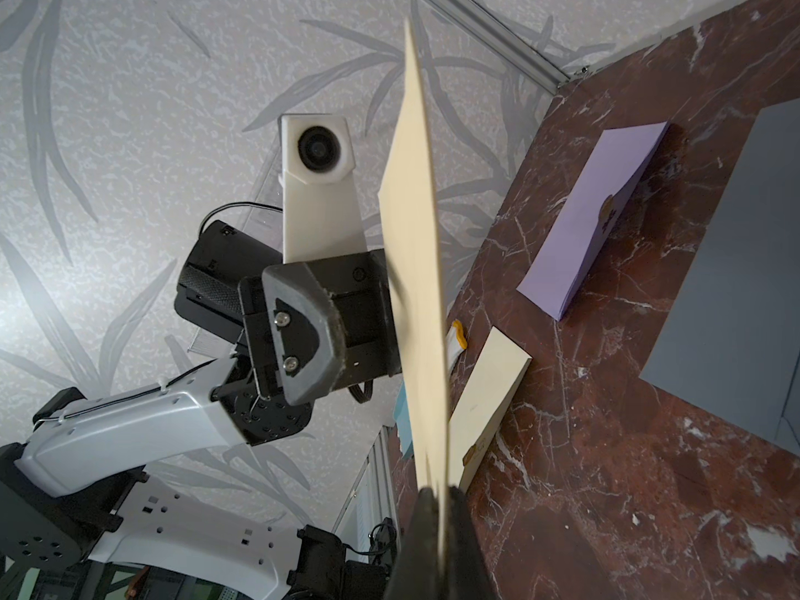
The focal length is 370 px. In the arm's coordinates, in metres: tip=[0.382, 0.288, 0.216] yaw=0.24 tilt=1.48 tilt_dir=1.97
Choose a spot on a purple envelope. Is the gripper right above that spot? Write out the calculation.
Purple envelope: pixel (624, 150)
Where the gripper would land: right of the image
Error right in the image ≈ 0.073 m (measured in the arm's xy plane; from this camera angle, the point appears left of the landing spot)
Error up in the image ≈ 0.385 m
Image right, in the arm's axes = (cos(yaw), sin(yaw)) = (cos(0.24), sin(0.24)) = (0.971, 0.238)
Image up, in the arm's axes = (-sin(yaw), cos(yaw)) = (-0.238, 0.971)
Move = error right × image right + error up × image up = 0.073 × (0.971, 0.238) + 0.385 × (-0.238, 0.971) = (-0.021, 0.391) m
Target = tip + move = (0.382, 0.288) + (-0.021, 0.391) = (0.361, 0.679) m
Distance to move = √((-0.021)² + 0.391²) = 0.392 m
Lined up (within 0.02 m)? 0.392 ≥ 0.02, so no
